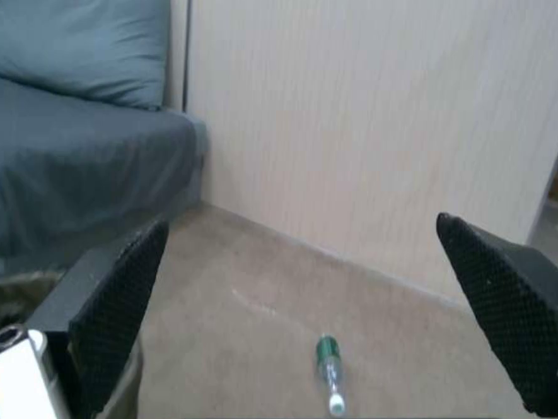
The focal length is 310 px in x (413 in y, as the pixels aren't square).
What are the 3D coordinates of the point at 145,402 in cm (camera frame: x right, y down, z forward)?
(-26.1, 28.3, 59.4)

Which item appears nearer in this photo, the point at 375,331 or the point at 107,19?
the point at 375,331

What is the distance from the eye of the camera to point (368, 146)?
1.094 meters

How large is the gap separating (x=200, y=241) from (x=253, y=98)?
46.7 centimetres

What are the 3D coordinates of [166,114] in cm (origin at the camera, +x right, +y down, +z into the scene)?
(-43.8, -27.6, 120.9)

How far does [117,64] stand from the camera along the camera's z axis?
3.724 feet

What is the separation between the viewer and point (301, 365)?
735 mm

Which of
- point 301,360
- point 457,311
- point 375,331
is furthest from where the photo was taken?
point 457,311

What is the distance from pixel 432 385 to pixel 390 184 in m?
0.519

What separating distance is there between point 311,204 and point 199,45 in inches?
26.13

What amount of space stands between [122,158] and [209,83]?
0.526 metres

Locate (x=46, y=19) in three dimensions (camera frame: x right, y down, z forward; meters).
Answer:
(-0.843, -0.515, 1.122)

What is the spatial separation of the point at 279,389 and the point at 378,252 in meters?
0.651

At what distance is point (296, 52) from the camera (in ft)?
3.662

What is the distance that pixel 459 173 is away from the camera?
39.45 inches

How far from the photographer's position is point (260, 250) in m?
1.152

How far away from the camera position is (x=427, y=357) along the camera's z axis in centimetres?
83.7

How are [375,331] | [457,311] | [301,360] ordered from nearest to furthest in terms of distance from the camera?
[301,360]
[375,331]
[457,311]

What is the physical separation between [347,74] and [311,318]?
62.7 centimetres

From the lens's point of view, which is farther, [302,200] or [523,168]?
[302,200]

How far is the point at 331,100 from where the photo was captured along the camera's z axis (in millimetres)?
1106

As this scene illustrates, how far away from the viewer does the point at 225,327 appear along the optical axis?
0.796m
